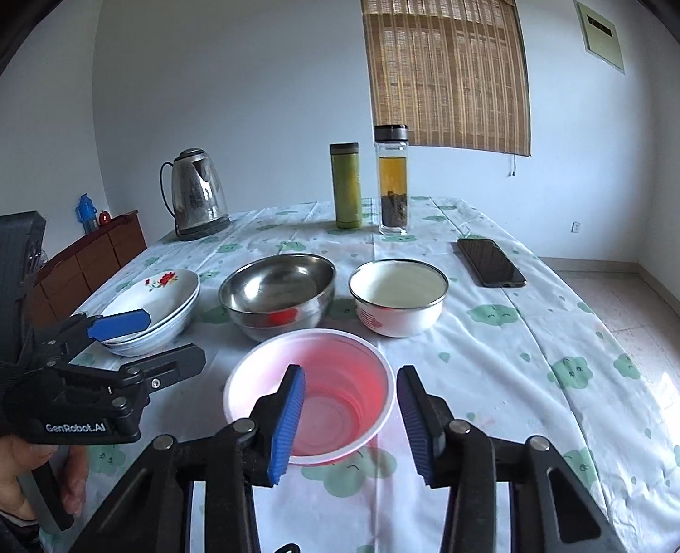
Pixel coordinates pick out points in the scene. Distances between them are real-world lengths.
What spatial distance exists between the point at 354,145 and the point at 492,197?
170.8 centimetres

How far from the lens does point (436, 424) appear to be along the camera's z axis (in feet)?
0.24

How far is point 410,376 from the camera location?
0.10 metres

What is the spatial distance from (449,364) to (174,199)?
0.79m

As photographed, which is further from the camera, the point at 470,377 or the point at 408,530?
the point at 470,377

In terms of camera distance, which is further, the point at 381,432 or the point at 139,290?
the point at 139,290

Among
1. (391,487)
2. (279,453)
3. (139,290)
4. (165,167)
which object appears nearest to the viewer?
(279,453)

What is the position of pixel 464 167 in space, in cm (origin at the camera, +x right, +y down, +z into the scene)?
(87.6, -79.3, 173.8)

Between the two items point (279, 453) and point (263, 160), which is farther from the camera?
point (263, 160)

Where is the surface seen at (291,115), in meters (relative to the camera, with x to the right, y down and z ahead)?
(-0.339, -1.117, 1.668)

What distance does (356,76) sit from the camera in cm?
151.0

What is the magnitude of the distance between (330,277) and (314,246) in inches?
9.14

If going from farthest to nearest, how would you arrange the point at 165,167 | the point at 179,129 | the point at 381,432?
the point at 165,167 → the point at 179,129 → the point at 381,432

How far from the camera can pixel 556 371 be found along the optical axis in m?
0.20

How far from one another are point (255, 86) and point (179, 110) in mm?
666

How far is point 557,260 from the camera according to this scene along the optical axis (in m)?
1.88

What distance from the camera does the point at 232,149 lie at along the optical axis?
1802mm

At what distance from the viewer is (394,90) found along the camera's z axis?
5.149 feet

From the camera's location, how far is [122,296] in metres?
0.35

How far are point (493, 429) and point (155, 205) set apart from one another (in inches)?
106.32

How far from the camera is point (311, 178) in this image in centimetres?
187.7

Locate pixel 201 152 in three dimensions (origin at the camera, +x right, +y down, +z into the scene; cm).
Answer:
(-38.1, -34.9, 64.9)

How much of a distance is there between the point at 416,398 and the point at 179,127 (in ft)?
7.95
